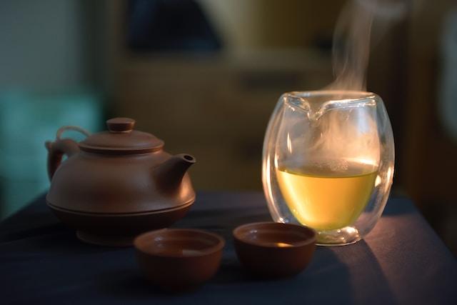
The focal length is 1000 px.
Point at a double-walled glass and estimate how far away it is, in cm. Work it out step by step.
Position in the image: (329, 162)
Edges: (326, 91), (330, 243)
Span in pixels = √((330 - 326)² + (243 - 91)²) = 152 px
Real span ≈ 12.2 cm
Depth = focal length × real span / span in pixels = 1000 × 12.2 / 152 = 80.3 cm
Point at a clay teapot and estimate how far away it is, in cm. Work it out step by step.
Position in the image: (117, 183)
Edges: (50, 178), (194, 192)
Span in pixels = √((194 - 50)² + (192 - 178)²) = 145 px
Real span ≈ 10.9 cm
Depth = focal length × real span / span in pixels = 1000 × 10.9 / 145 = 75.2 cm
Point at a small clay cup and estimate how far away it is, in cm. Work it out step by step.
Position in the image: (178, 257)
Edges: (137, 257), (221, 256)
Span in pixels = √((221 - 137)² + (257 - 256)²) = 84 px
Real span ≈ 5.6 cm
Depth = focal length × real span / span in pixels = 1000 × 5.6 / 84 = 66.7 cm
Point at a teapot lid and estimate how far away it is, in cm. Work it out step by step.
Position in the image: (121, 139)
Edges: (79, 142), (161, 140)
Span in pixels = √((161 - 79)² + (142 - 140)²) = 82 px
Real span ≈ 6.3 cm
Depth = focal length × real span / span in pixels = 1000 × 6.3 / 82 = 76.8 cm
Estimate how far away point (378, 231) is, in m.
0.815
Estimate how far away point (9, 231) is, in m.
0.797
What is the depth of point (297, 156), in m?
0.797
